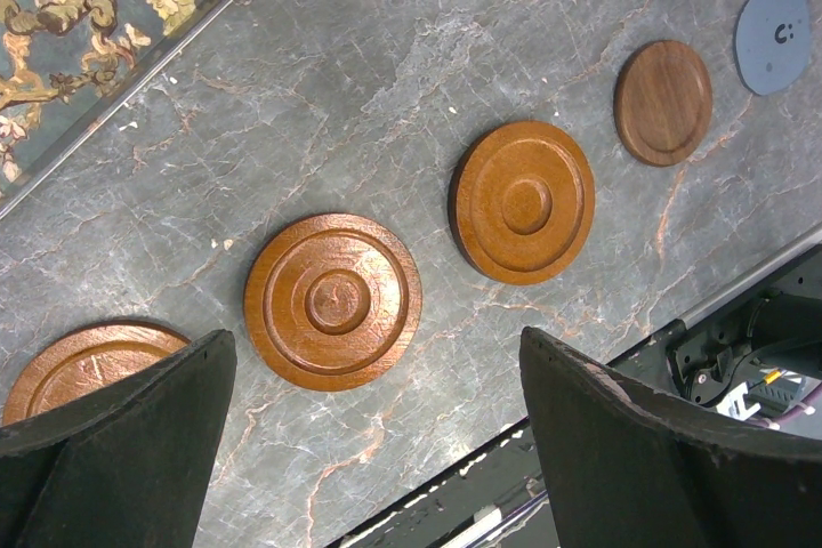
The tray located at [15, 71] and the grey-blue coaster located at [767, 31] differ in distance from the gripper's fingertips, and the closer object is the tray.
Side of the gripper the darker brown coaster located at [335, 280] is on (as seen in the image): left
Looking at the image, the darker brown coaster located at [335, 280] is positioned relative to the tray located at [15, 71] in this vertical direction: down.
